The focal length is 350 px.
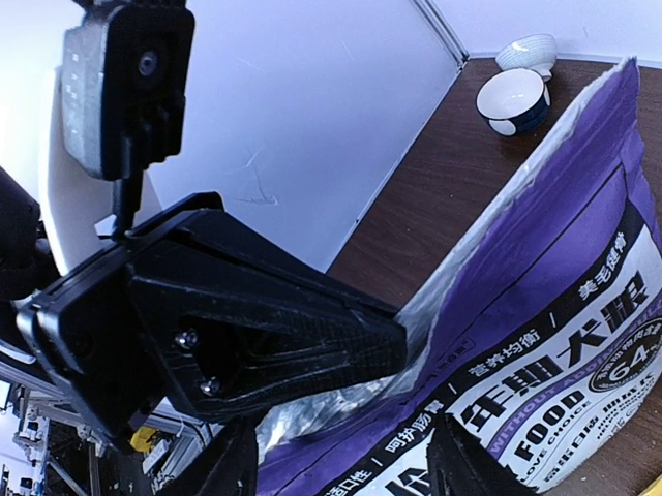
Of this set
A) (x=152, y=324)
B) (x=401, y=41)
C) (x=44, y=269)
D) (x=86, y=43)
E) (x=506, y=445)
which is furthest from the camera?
(x=401, y=41)

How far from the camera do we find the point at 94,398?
8.1 cm

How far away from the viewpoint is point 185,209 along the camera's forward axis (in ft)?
0.445

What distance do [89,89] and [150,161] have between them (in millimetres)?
29

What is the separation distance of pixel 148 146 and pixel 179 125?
0.014 metres

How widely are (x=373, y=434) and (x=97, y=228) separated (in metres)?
0.134

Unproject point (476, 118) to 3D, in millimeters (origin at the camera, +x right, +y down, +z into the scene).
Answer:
(243, -221, 548)

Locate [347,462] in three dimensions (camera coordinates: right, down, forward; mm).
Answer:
(5, 97, 136)

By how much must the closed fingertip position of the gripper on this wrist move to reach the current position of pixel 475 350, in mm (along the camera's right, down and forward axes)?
(52, -14, 33)

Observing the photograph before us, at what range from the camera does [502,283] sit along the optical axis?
0.351 ft

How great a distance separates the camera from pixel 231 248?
0.103 metres

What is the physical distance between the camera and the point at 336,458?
5.27 inches

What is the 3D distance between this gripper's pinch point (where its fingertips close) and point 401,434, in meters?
0.060

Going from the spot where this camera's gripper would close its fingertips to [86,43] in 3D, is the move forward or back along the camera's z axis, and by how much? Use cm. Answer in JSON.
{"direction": "back", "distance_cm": 3.1}

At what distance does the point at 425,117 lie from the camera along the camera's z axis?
0.697 m

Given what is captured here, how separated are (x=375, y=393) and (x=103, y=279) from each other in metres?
0.089

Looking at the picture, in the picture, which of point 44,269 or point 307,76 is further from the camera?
point 307,76

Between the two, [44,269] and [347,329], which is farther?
[44,269]

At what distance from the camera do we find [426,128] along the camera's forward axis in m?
0.624

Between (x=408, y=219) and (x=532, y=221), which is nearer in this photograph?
(x=532, y=221)

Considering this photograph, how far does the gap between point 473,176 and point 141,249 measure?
496 mm

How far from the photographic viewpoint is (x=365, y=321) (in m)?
0.089

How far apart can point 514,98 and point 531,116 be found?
38 millimetres

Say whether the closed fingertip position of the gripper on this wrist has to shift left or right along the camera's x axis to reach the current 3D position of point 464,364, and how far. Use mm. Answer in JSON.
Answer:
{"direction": "right", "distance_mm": 50}

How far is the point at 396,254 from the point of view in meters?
0.533

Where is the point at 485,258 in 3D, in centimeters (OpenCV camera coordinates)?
(4.1, 0.4, 9.0)

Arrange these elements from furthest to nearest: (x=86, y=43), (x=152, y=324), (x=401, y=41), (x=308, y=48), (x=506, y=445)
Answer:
(x=401, y=41) > (x=308, y=48) > (x=506, y=445) > (x=152, y=324) > (x=86, y=43)
